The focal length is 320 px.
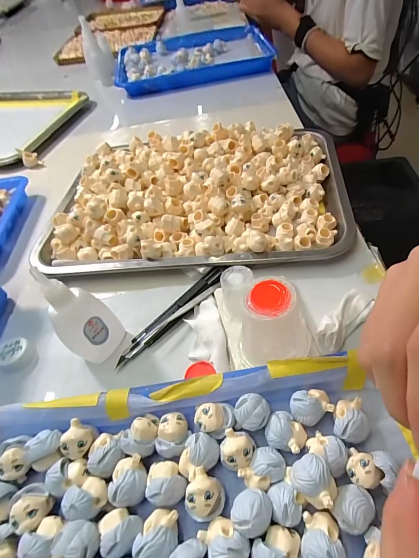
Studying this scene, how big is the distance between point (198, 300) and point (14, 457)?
175 mm

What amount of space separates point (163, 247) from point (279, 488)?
25.2cm

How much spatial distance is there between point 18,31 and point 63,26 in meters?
0.163

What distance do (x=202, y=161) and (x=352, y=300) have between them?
10.85 inches

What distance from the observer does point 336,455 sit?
179mm

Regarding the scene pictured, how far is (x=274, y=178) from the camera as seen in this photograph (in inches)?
14.67

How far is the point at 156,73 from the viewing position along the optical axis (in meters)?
0.712

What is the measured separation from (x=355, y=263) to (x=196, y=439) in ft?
0.733

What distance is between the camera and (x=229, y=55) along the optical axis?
31.08 inches

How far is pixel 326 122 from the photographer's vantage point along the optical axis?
0.907 metres

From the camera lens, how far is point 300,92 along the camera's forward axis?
89.7 centimetres

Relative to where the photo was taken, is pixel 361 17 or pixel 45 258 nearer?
pixel 45 258

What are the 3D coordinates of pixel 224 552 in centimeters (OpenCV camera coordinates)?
(0.9, 14.8, 16.2)

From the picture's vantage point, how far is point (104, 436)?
232 mm

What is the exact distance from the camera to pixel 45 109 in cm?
74.6

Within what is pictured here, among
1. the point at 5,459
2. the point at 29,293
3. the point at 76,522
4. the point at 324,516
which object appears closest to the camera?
the point at 324,516

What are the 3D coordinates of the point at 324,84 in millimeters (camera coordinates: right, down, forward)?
(325, -522, 881)

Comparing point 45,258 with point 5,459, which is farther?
point 45,258

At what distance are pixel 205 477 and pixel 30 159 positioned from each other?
0.552 m

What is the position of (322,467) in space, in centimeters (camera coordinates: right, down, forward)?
(6.6, 10.9, 16.8)

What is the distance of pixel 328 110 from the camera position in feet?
2.840

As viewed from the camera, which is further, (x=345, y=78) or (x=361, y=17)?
(x=345, y=78)

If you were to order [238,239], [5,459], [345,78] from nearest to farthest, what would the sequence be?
[5,459]
[238,239]
[345,78]
